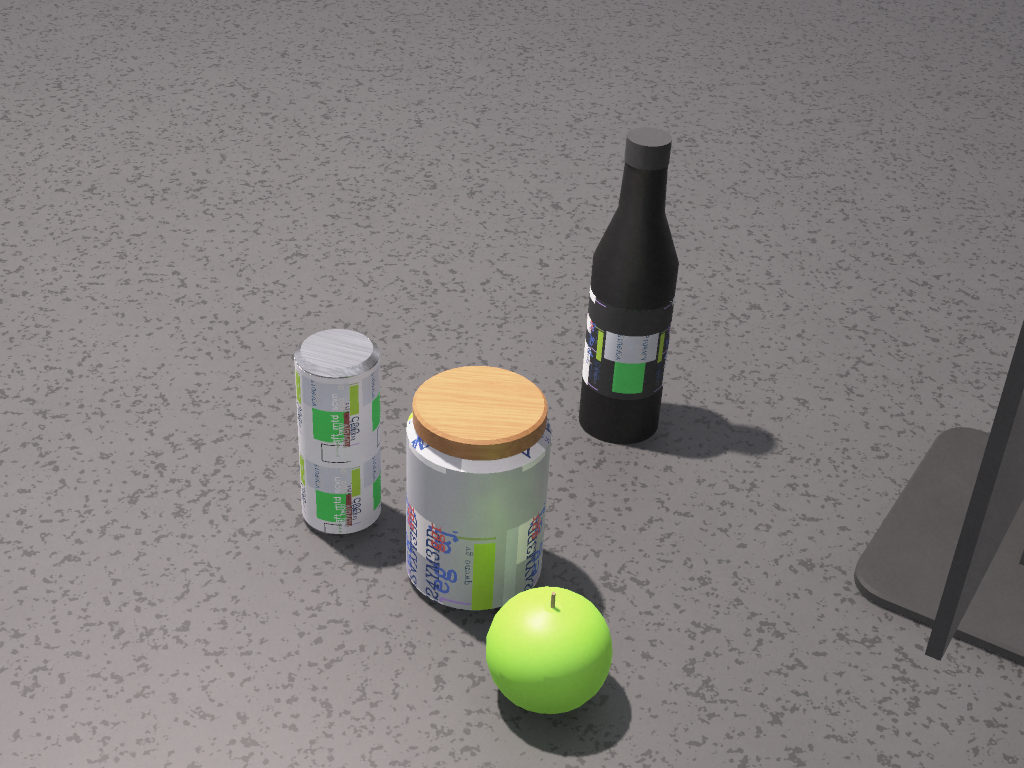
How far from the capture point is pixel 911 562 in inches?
36.24

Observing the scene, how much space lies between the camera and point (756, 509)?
0.974 metres

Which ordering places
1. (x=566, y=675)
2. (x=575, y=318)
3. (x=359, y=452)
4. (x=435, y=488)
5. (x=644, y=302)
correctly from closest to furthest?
(x=566, y=675), (x=435, y=488), (x=359, y=452), (x=644, y=302), (x=575, y=318)

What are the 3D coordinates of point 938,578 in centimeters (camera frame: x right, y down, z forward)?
(27.6, 12.6, 90.9)

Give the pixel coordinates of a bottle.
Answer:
(631, 301)

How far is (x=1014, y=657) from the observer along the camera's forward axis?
860mm

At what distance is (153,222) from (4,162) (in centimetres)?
20.0

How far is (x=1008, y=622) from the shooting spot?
87.7cm

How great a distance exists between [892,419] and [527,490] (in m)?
0.372

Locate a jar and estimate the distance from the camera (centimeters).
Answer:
[476,486], 81.5 centimeters

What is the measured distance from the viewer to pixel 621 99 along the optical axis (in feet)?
5.121

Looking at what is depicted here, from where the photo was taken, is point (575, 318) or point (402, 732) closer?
point (402, 732)

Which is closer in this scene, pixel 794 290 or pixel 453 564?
pixel 453 564

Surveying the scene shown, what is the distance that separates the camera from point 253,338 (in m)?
1.125

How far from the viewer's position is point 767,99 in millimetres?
1580

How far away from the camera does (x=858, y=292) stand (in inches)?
48.43

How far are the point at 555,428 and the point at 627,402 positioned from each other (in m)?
0.064

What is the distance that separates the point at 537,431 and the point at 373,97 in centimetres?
80.8

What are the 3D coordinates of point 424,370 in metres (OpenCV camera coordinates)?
(-0.069, -0.011, 1.098)
